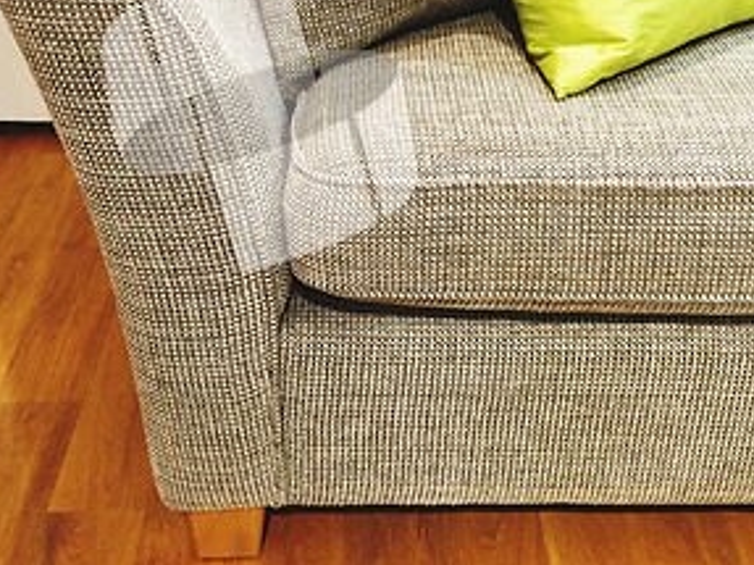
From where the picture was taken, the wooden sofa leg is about 1.60 m away.
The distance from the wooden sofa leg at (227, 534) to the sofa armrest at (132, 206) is 0.39 m.
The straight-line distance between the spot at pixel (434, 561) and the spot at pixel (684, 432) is 0.28 m.
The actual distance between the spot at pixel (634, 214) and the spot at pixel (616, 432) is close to 0.24 m.
